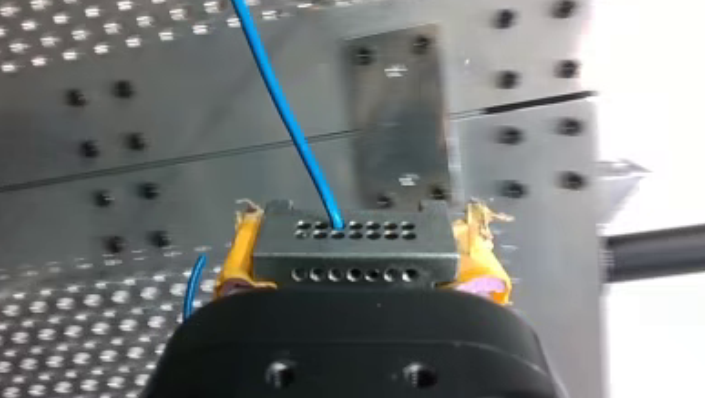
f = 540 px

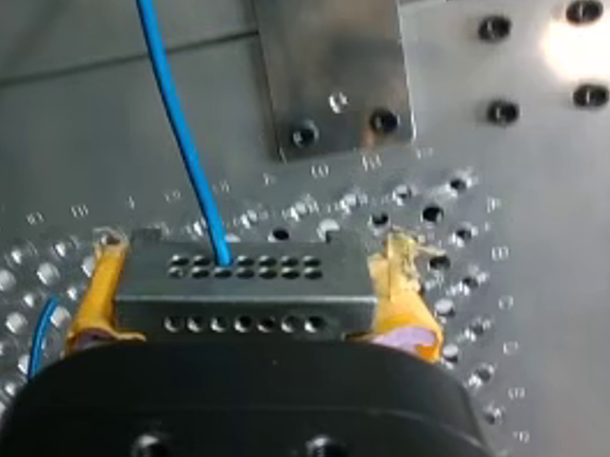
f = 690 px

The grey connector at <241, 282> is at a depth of 4.6 in.
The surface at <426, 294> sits 11.1 in from the camera.
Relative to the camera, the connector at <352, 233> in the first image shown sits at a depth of 4.7 in.
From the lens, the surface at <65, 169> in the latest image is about 10.9 in away.
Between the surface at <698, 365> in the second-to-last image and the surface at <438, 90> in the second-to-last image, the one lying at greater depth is the surface at <698, 365> in the second-to-last image.
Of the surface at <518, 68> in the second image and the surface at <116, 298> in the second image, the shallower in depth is the surface at <116, 298> in the second image.
